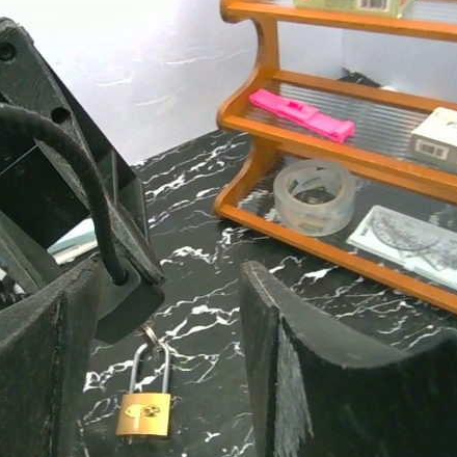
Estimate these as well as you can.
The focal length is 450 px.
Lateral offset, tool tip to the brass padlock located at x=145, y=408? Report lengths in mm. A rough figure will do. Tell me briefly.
41 mm to the left, roughly.
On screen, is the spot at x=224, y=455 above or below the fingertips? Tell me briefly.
The spot at x=224, y=455 appears below the fingertips in the picture.
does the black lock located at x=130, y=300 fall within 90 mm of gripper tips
yep
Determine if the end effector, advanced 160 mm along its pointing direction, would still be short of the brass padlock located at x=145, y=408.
nope
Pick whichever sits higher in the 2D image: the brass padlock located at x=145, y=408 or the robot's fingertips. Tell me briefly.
In the 2D image, the robot's fingertips appear higher than the brass padlock located at x=145, y=408.
